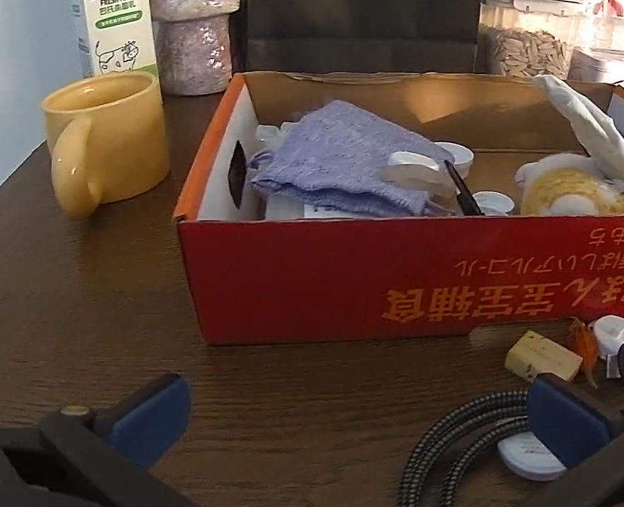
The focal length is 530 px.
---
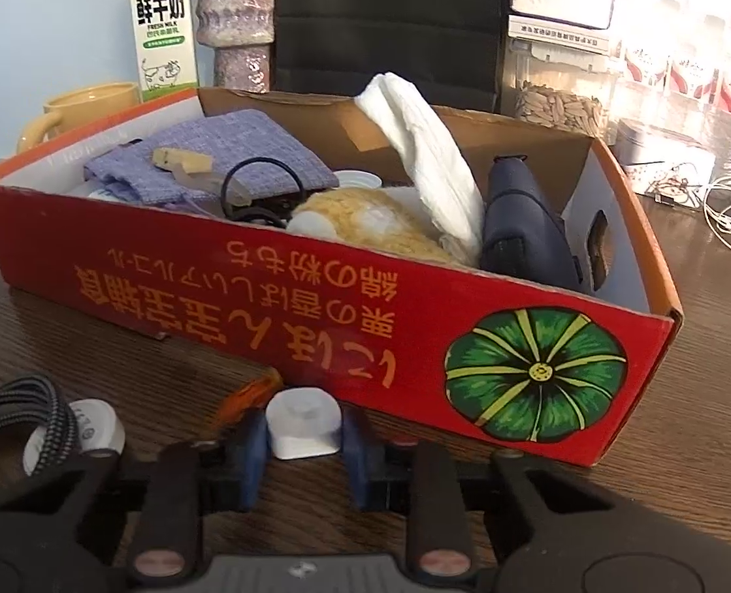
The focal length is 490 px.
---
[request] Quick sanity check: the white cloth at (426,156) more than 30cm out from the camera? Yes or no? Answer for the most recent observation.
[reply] No.
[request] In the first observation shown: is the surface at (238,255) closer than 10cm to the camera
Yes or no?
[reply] No.
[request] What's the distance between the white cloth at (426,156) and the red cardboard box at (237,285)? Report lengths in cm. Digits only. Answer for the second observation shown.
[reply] 8.5
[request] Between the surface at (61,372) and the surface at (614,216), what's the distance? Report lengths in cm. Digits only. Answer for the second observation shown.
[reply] 27.1
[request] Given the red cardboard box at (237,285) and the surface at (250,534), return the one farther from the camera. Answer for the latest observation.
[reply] red cardboard box at (237,285)
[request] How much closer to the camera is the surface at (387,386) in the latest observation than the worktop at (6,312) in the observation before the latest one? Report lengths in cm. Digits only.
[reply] 10.8
